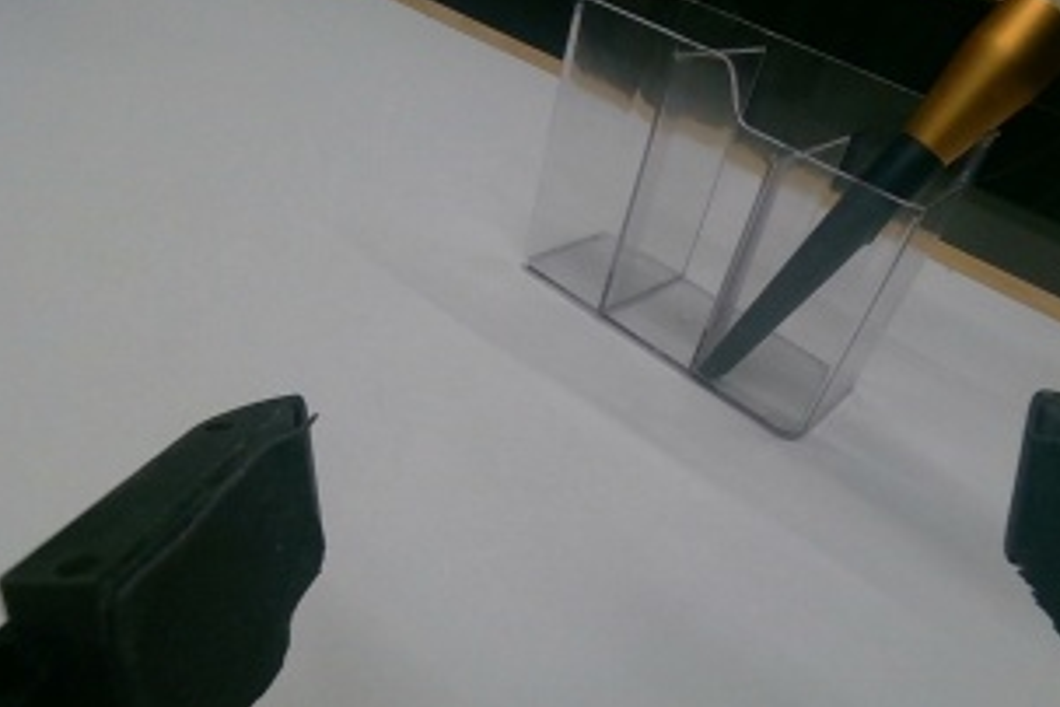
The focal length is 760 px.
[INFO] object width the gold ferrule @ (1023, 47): 25 millimetres.
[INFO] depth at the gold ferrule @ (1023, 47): 208 millimetres.
